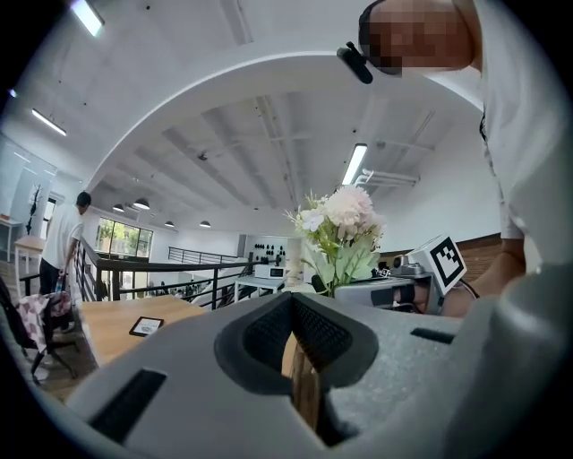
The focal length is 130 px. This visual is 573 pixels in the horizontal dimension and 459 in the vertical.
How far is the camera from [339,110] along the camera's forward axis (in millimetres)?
1702

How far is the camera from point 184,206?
5967mm

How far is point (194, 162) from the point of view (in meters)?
3.295

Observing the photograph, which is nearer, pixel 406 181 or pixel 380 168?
pixel 406 181

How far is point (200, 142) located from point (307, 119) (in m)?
2.580

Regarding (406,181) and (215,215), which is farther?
(215,215)

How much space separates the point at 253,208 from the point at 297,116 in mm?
5004

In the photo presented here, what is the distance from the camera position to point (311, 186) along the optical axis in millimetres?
4293

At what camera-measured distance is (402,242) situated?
302.9 cm

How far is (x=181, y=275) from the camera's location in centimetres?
716.1

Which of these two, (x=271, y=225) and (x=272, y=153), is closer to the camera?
(x=272, y=153)

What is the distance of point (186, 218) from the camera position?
243.53 inches

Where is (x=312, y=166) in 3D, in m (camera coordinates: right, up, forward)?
(0.643, 1.573, 3.260)

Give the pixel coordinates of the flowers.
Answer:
(339, 228)

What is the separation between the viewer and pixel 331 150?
2.615 meters

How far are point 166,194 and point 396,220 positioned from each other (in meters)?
8.904

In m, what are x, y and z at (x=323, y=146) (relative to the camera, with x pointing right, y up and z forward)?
(0.755, 1.710, 2.554)

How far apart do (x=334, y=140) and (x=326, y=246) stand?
2.927 meters
